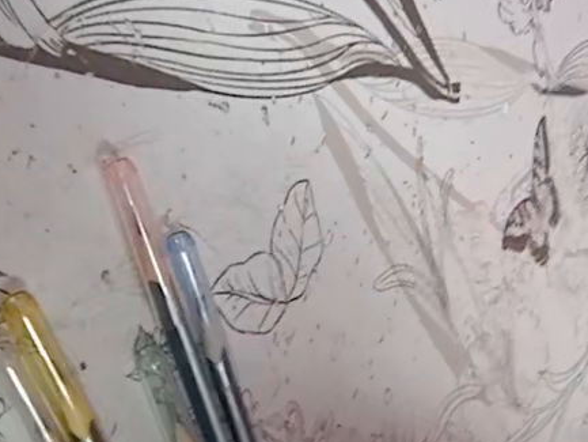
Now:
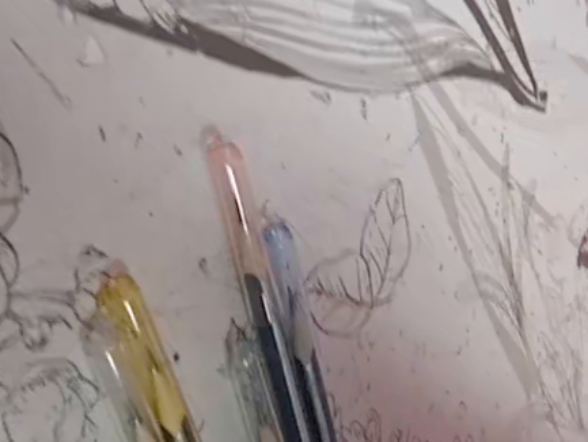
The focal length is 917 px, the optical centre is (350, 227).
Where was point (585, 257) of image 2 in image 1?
[511, 240]
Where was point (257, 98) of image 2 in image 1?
[152, 113]
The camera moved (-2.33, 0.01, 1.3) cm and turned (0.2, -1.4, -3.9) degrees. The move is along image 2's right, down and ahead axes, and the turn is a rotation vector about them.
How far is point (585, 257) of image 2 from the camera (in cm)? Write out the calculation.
Match in image 1: (511, 240)
Lens distortion: small
Corrected for the turn = (511, 240) rotated by (-0.2, 1.4, 3.9) degrees = (533, 255)
Parallax in x = 533 − 585 = -52 px
Pixels from centre = 533 − 350 = 183 px
Depth = (focal length × move right − pixels from centre × move ahead) ÷ parallax = (917 × (-2.33) − 183 × 1.3) ÷ (-52) = (-2136.61 − 237.9) ÷ (-52) = -2374.51 ÷ (-52) = 45.7 cm
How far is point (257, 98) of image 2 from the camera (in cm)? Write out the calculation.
Match in image 1: (152, 113)
Lens distortion: small, but non-square pixels can throw off triangulation
Depth by eye ≈ 26.1 cm
